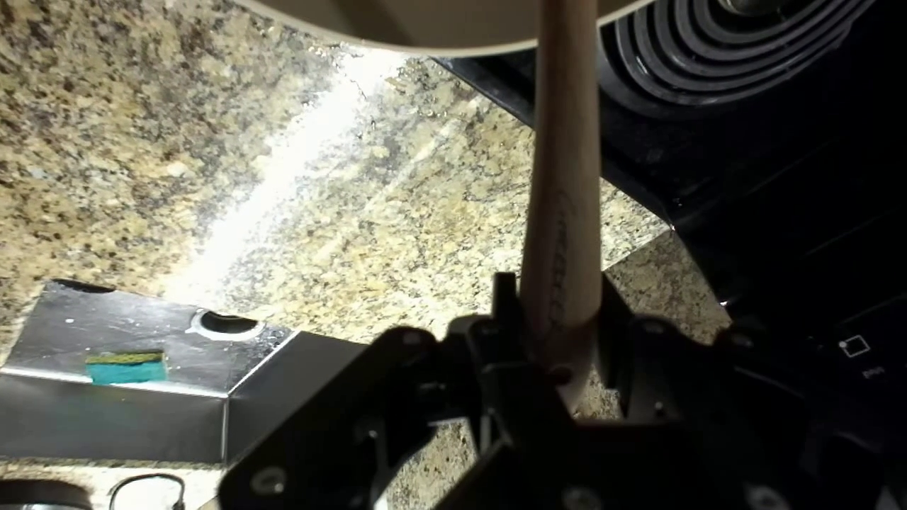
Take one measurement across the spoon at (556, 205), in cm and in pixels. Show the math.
Physical size: about 1.9 cm
Opposite edges: (528, 205), (599, 205)
Size in pixels = 599 - 528 = 71 px
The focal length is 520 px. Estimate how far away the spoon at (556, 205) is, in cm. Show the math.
Depth = focal length * physical size / size in pixels = 520 * 1.9 / 71 = 13.9 cm
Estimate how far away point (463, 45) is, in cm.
17.7
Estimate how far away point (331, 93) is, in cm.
38.1
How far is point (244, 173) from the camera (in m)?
0.426
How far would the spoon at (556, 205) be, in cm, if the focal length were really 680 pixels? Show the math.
Depth = focal length * physical size / size in pixels = 680 * 1.9 / 71 = 18.2 cm
